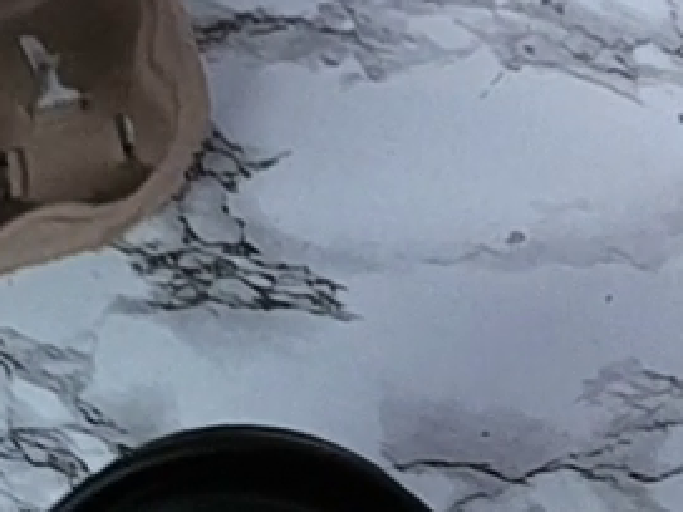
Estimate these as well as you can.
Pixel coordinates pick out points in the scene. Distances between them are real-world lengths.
Question: Straight-line distance, the spot at pixel (634,307) to the spot at pixel (485,395)? Roughly is fine.
Answer: 0.05 m

Question: Estimate the distance between the camera and the spot at pixel (634,307). Roughly is fine.
Answer: 0.25 m

Question: How far is the spot at pixel (485,395) from where the picture was taken? Roughly is fine.
Answer: 0.25 m

Question: what is distance of the spot at pixel (124,360) to the camera
Roughly is fine.
Answer: 0.26 m

Question: More than 0.1 m between the camera and the spot at pixel (347,56)?
Answer: yep

